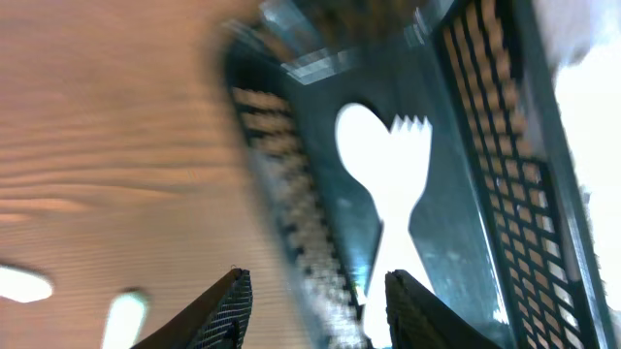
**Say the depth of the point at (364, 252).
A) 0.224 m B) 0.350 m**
A

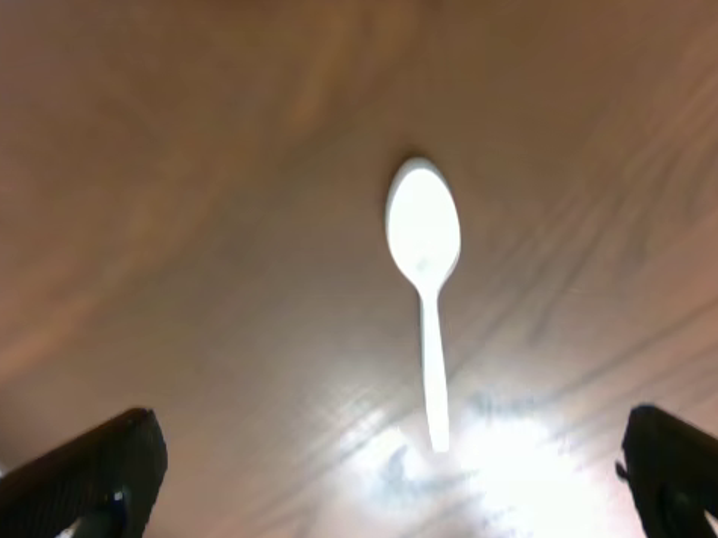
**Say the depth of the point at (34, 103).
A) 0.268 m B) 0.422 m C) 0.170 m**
A

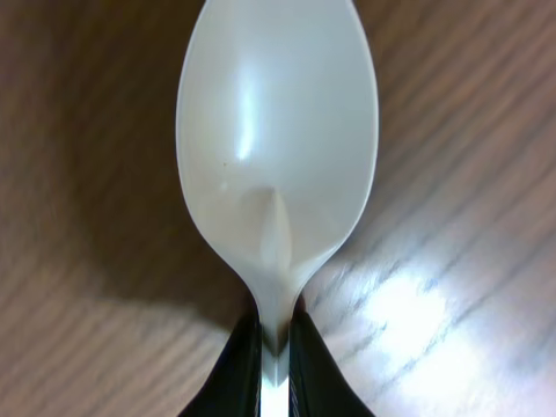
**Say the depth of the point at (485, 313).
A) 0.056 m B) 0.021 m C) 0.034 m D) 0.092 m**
D

